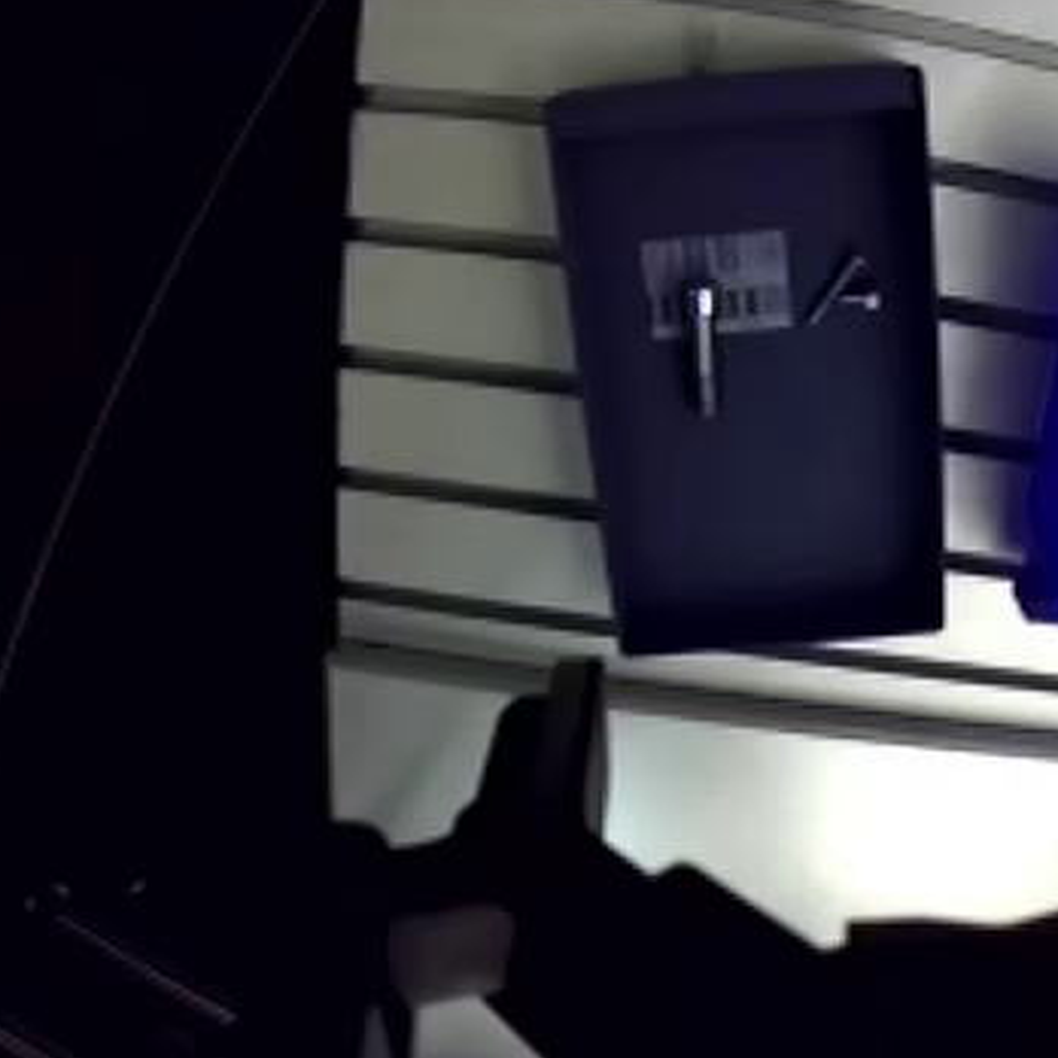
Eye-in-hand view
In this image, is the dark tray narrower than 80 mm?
No
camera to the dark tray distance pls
443 mm
